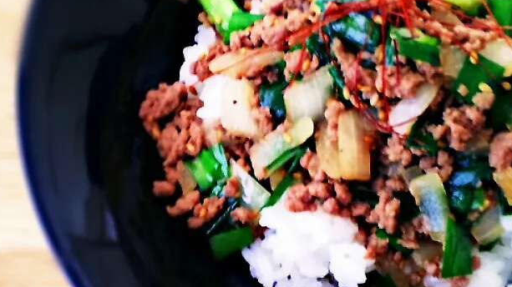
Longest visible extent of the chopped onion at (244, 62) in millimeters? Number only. 23
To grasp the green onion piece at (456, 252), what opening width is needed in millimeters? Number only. 8
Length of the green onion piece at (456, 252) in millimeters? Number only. 18
